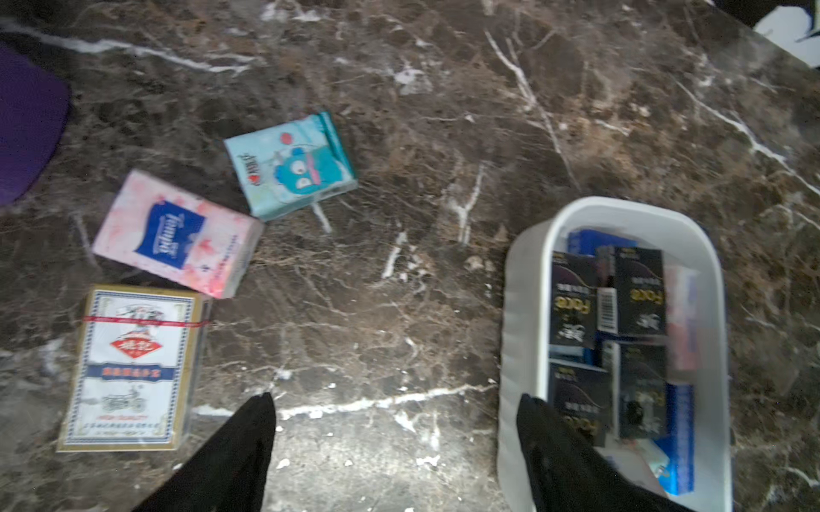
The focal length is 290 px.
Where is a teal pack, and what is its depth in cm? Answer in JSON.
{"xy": [291, 166], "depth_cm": 19.1}
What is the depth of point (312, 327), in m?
0.21
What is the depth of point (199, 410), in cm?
19.2
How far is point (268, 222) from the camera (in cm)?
21.2
